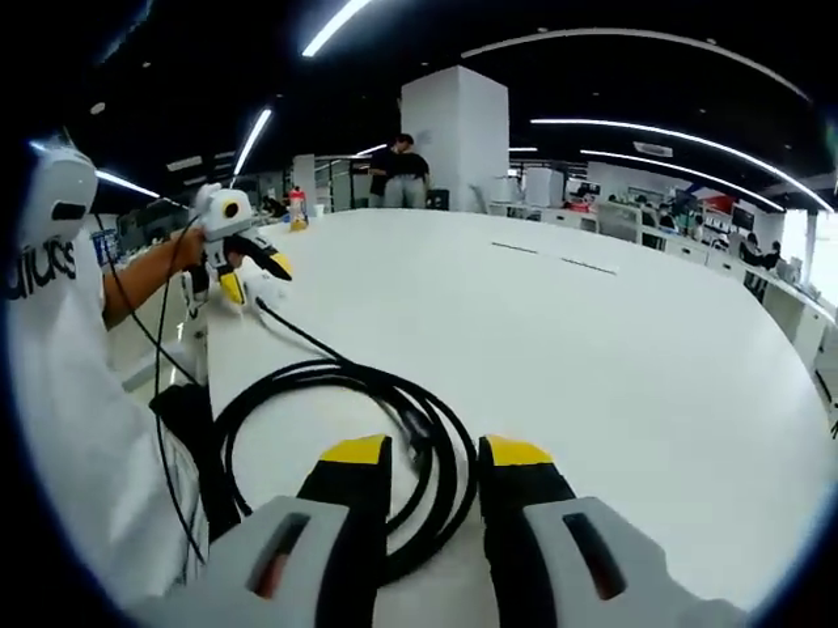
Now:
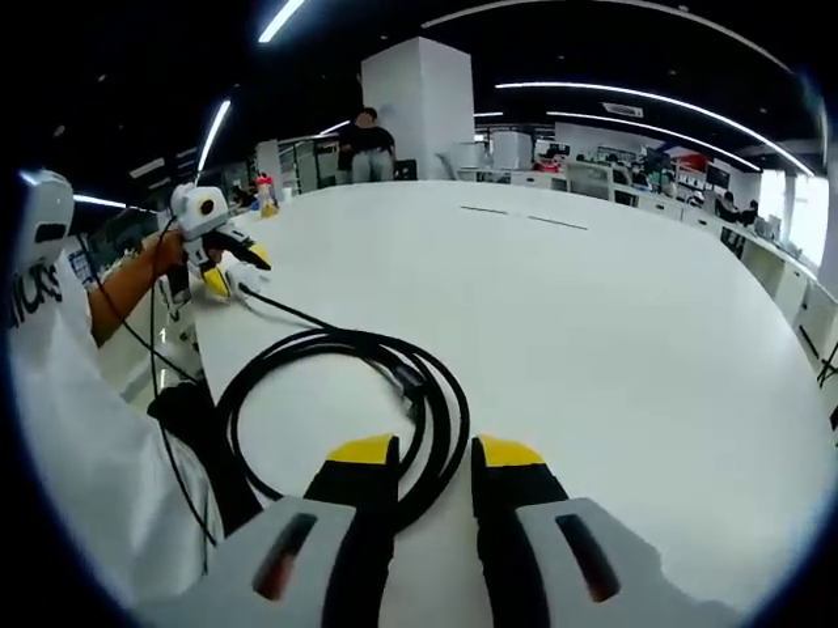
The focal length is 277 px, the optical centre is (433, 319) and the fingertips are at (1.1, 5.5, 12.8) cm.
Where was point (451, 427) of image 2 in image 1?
[458, 484]
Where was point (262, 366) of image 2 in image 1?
[267, 390]
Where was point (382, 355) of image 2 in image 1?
[393, 396]
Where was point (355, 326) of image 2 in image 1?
[369, 361]
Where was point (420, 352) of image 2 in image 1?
[433, 399]
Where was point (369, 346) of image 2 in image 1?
[382, 385]
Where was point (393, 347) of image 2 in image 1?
[406, 390]
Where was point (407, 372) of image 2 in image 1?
[417, 419]
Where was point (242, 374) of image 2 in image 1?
[248, 393]
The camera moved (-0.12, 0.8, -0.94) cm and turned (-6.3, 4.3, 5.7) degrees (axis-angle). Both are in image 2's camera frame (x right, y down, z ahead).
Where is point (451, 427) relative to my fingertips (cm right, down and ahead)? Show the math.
Match in image 1: (458, 484)
Lens distortion: too large to triangulate
Depth: about 13.6 cm
Right of the camera: about 0.9 cm
Down from the camera: about 5.6 cm
Offset = (right, down, depth) - fingertips = (0.9, 5.6, 13.6) - (1.1, 5.5, 12.8) = (-0.2, 0.1, 0.8) cm
Between the fingers? maybe
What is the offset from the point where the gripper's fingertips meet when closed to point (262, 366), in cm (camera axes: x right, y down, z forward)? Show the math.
Match in image 1: (267, 390)
Lens distortion: too large to triangulate
Depth: about 17.4 cm
Right of the camera: about -12.6 cm
Down from the camera: about 3.5 cm
Offset = (right, down, depth) - fingertips = (-12.6, 3.5, 17.4) - (1.1, 5.5, 12.8) = (-13.7, -2.0, 4.6) cm
Between the fingers? no
